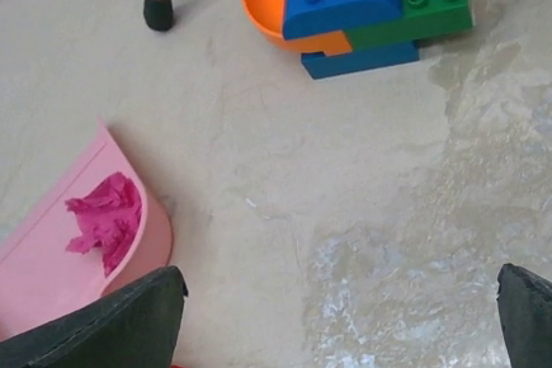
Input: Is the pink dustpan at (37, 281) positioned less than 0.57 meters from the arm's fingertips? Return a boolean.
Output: true
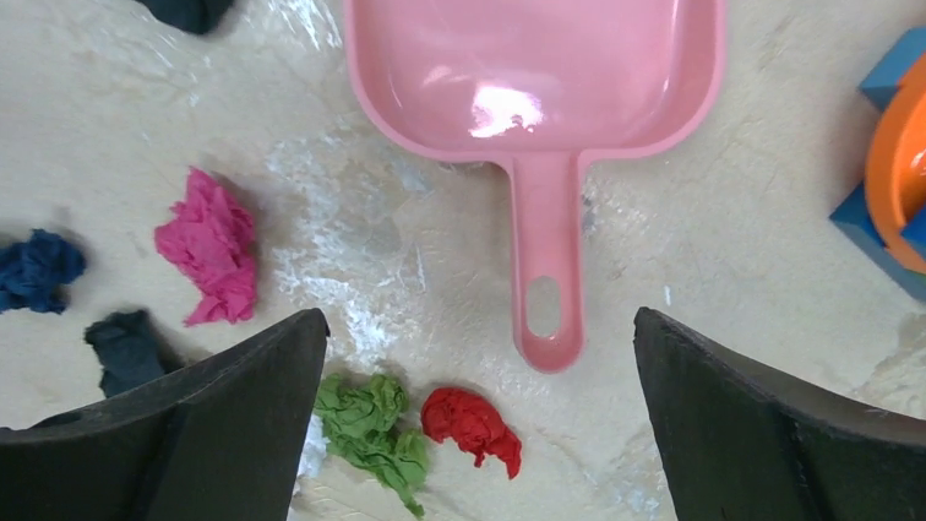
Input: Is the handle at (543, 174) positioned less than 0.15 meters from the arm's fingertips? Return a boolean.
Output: true
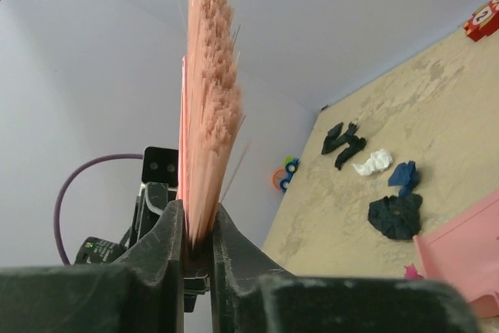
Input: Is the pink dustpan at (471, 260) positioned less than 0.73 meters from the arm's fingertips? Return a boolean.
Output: true
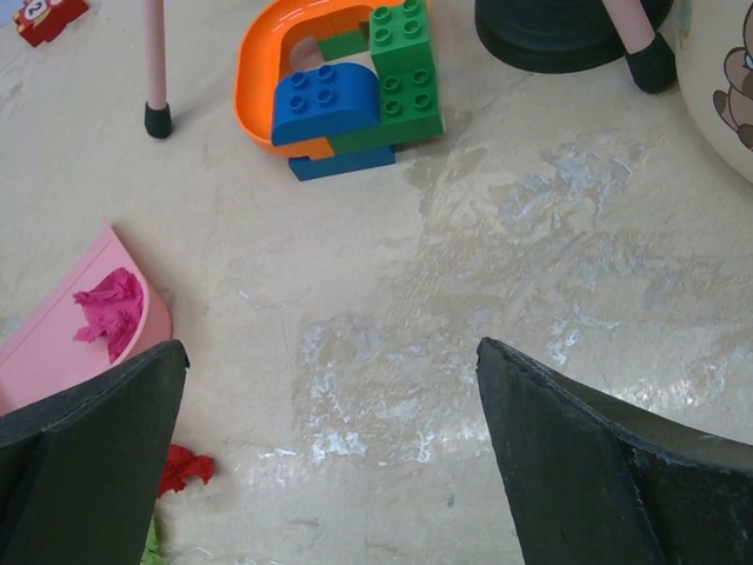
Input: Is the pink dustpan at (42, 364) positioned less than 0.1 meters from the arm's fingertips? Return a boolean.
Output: false
